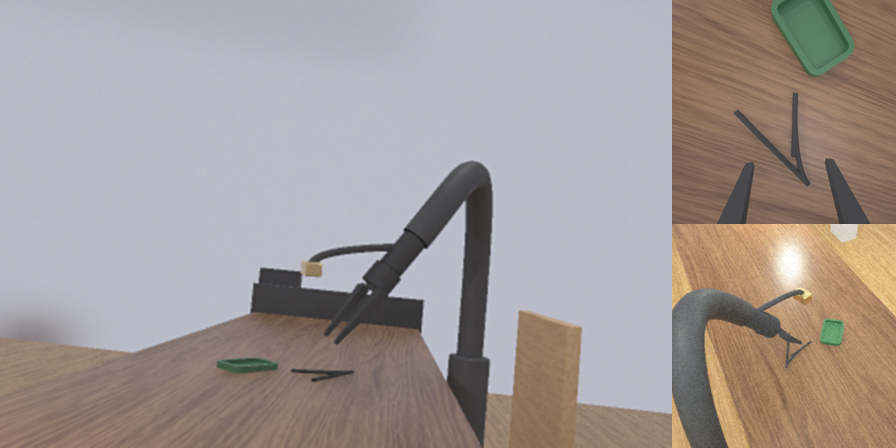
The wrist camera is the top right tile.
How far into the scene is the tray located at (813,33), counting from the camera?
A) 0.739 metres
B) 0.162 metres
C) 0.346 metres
B)
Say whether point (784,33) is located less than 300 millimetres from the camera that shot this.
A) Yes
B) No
A)
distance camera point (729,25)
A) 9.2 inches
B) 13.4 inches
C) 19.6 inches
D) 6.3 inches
D)
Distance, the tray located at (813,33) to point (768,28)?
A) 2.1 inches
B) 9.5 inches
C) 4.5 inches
A)
